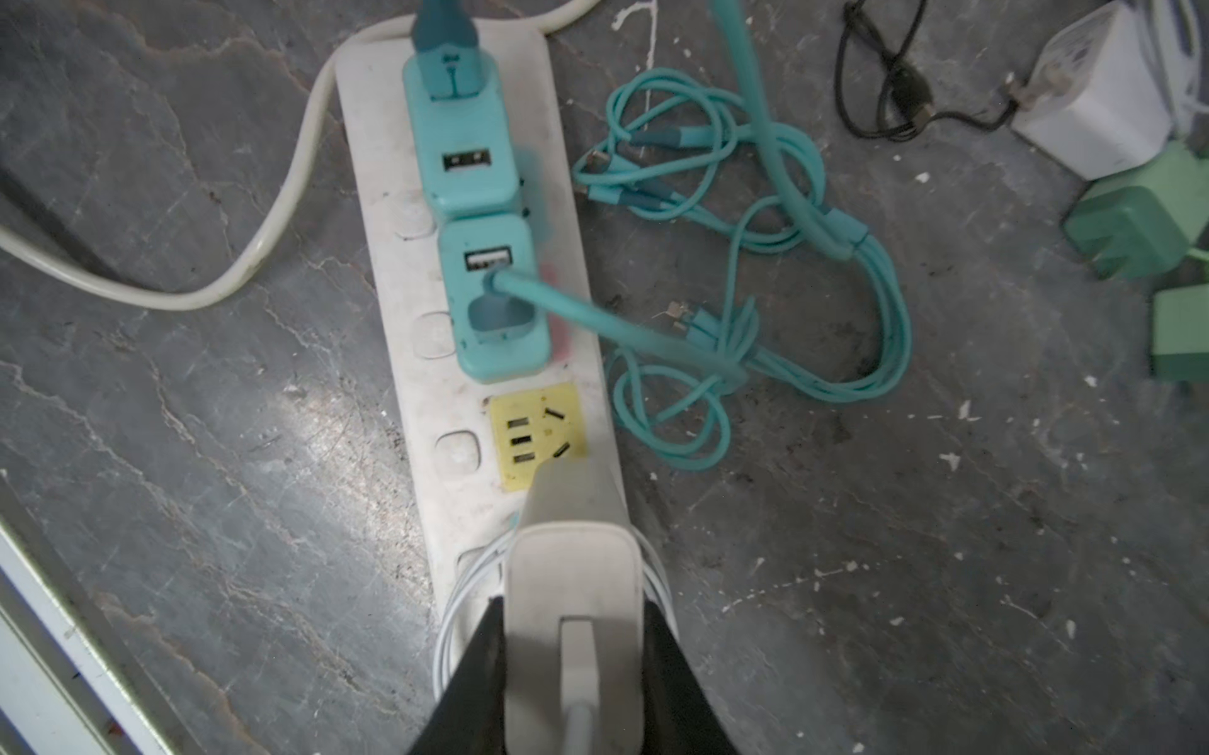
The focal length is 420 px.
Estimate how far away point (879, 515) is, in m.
0.210
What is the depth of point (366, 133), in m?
0.152
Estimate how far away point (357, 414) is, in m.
0.181
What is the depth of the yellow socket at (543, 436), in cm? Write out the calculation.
Real span ≈ 3.3 cm
Edge pixels: (495, 446), (583, 428)
Span in pixels = √((583 − 495)² + (446 − 428)²) = 90 px
Distance = focal length × real span ÷ span in pixels = 420 × 3.3 ÷ 90 = 15.4 cm
